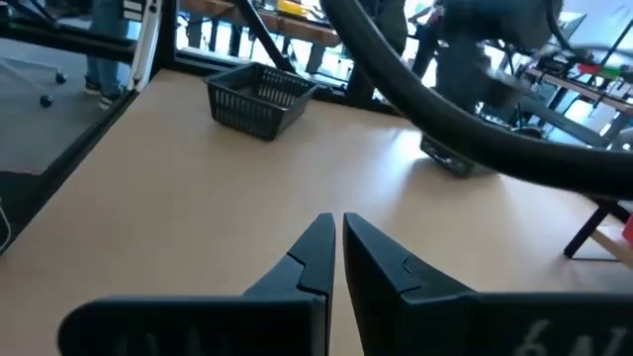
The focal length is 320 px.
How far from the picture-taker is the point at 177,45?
520 millimetres

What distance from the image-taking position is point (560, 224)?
424mm

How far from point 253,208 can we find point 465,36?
1.062ft

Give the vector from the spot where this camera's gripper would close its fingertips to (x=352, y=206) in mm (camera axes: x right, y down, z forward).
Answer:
(28, 8, 224)

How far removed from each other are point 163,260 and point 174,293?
2.9cm

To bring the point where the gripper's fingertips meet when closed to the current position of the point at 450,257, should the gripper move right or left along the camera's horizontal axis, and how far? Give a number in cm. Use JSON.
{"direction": "right", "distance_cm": 11.7}

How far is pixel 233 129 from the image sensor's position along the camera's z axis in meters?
0.407

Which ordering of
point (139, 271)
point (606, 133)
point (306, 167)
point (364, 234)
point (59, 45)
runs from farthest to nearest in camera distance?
point (606, 133) → point (59, 45) → point (306, 167) → point (139, 271) → point (364, 234)

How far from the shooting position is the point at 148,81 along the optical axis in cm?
46.5

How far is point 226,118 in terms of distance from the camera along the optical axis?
39.6 centimetres

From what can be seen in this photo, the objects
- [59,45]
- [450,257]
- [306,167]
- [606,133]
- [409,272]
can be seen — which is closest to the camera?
[409,272]

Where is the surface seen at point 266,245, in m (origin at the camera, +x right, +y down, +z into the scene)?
(-0.038, 0.051, 0.254)

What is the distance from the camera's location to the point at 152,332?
35 millimetres

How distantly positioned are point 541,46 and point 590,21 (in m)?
3.945

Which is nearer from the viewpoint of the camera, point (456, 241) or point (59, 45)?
point (456, 241)

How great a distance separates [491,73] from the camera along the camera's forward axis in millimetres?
378

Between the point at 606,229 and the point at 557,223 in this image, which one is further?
the point at 557,223

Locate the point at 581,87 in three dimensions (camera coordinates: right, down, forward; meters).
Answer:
(2.542, -0.891, 3.055)

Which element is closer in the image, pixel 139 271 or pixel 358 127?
pixel 139 271

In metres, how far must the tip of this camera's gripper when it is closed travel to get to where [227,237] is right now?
0.164

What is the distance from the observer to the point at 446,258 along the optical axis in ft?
0.984

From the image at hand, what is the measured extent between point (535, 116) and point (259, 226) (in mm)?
3943

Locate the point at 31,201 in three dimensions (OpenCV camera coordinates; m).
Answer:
(-0.205, 0.015, 0.231)

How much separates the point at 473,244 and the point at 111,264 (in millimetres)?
319

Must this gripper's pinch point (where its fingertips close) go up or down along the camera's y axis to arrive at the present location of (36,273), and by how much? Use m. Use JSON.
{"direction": "down", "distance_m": 0.036}

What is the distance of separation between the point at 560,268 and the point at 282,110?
0.345m

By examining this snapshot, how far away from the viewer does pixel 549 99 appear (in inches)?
136.99
